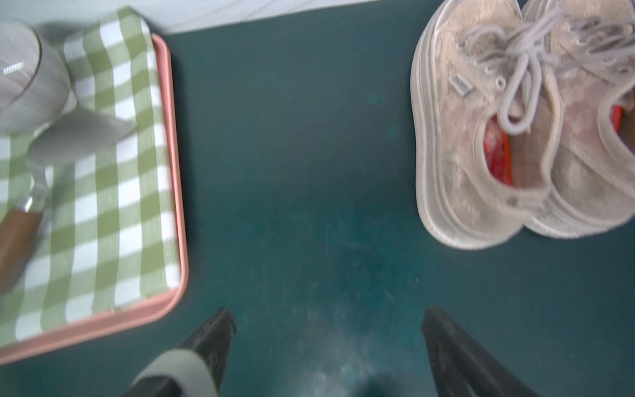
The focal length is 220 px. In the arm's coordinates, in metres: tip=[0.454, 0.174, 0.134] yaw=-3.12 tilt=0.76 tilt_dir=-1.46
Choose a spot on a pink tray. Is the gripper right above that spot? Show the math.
Pink tray: at (177, 172)
Where the gripper would land: (331, 291)
Error right in the image ≈ -0.161 m
Error up in the image ≈ 0.108 m
Image right, in the arm's axes = (cos(yaw), sin(yaw)) = (cos(-3.12), sin(-3.12)) = (-1.000, -0.022)
Image up, in the arm's axes = (-sin(yaw), cos(yaw)) = (0.022, -1.000)
Move = error right * image right + error up * image up = -0.161 * (-1.000, -0.022) + 0.108 * (0.022, -1.000) = (0.163, -0.104) m
Target = tip + move = (0.454, 0.174) + (0.163, -0.104) = (0.617, 0.070) m
Distance to move = sqrt(0.163^2 + (-0.104)^2) = 0.193 m
Lined up (within 0.02 m)? 0.193 >= 0.02, so no
